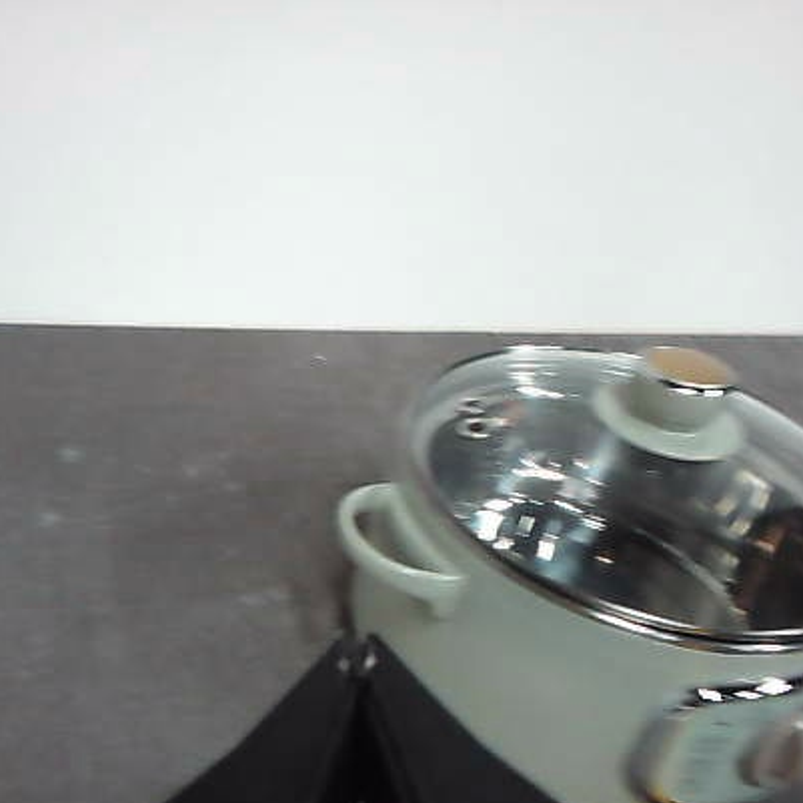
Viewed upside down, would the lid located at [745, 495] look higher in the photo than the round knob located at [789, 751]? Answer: no
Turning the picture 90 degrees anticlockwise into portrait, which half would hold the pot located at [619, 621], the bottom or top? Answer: top
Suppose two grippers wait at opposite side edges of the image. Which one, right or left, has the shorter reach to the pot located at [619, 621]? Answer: right
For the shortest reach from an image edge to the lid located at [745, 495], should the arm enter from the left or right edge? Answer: right
